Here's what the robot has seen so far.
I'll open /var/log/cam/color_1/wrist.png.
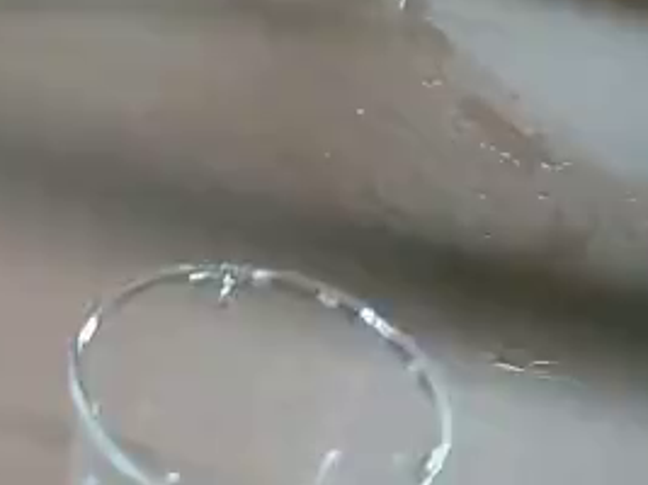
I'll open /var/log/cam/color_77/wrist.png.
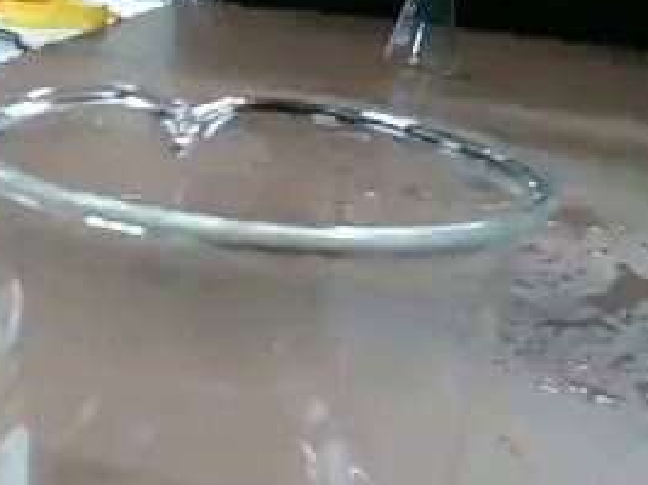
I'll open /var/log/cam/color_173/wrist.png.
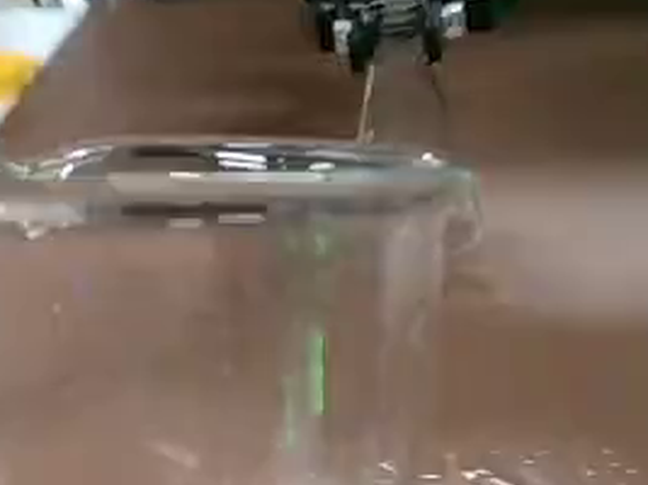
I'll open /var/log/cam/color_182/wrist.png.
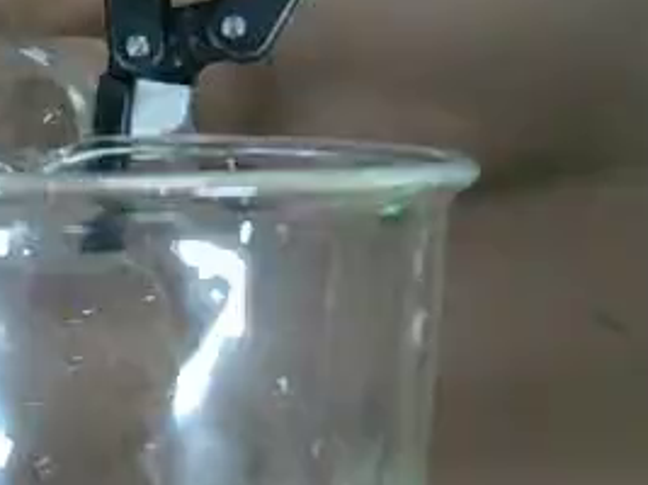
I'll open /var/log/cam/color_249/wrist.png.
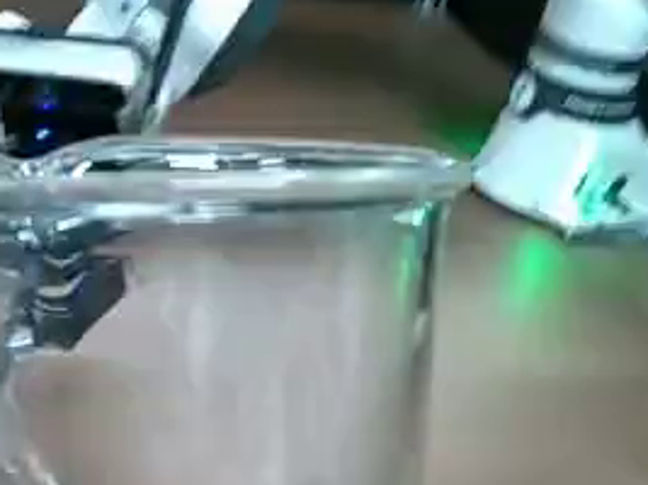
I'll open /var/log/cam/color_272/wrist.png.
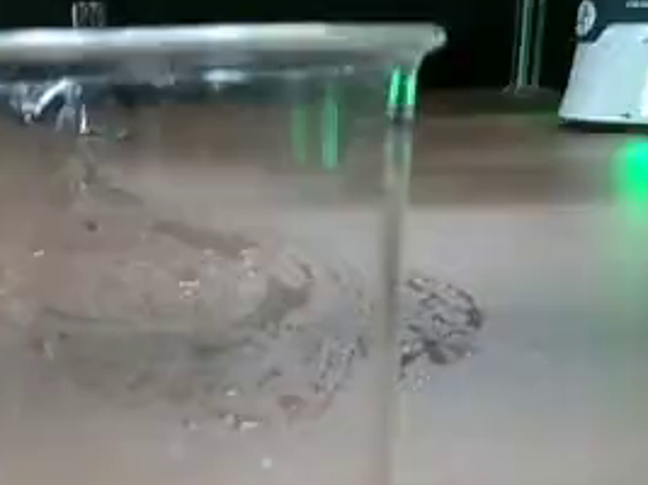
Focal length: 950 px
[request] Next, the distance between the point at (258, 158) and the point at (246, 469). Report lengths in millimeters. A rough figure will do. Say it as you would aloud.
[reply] fifty-three millimetres
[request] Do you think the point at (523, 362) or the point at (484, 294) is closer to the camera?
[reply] the point at (523, 362)
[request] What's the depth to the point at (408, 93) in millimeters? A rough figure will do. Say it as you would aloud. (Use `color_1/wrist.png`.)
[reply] seven hundred nine millimetres
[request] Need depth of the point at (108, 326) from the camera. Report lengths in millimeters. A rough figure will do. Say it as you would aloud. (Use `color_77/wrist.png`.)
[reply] one hundred fifty-four millimetres
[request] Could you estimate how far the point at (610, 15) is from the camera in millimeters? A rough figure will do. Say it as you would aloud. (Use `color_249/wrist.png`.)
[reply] nine hundred seventy-two millimetres
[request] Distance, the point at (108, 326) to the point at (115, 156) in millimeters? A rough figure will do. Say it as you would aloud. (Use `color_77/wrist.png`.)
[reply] forty-seven millimetres
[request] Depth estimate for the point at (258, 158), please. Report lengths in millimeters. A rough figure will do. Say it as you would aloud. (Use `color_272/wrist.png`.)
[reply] one hundred fifty-three millimetres
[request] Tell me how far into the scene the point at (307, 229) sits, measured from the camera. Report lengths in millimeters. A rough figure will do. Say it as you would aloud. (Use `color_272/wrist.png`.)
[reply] one hundred sixty-eight millimetres
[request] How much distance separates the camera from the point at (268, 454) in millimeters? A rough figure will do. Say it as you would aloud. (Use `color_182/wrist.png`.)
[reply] two hundred twenty-six millimetres
